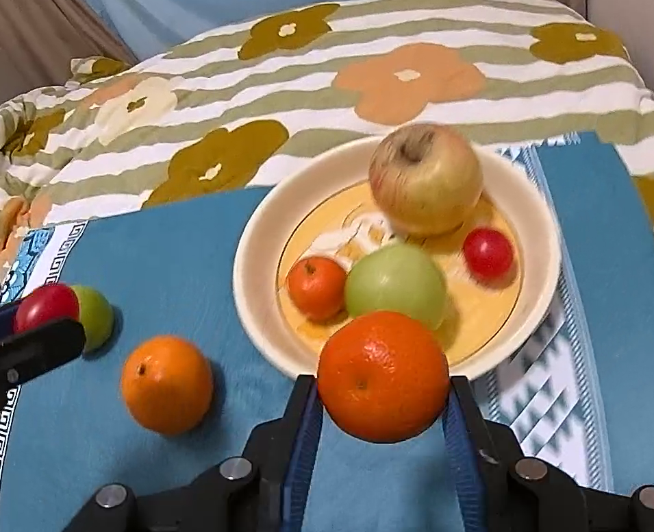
Looking through the camera, the spot at pixel (x=58, y=520) is about twenty-two centimetres away.
Looking at the spot at pixel (x=565, y=445) and the spot at pixel (x=357, y=134), what sits nearer the lens is the spot at pixel (x=565, y=445).
From the lens, the spot at pixel (x=413, y=59) is about seventy-seven centimetres away.
Relative to the camera, the spot at pixel (x=361, y=463) sits at a depth of twenty-one centimetres.
The distance separating the spot at pixel (x=58, y=520) and the spot at pixel (x=361, y=463) is roughly twenty-four centimetres.
Measured from the camera, the spot at pixel (x=287, y=236) is thirty centimetres away.
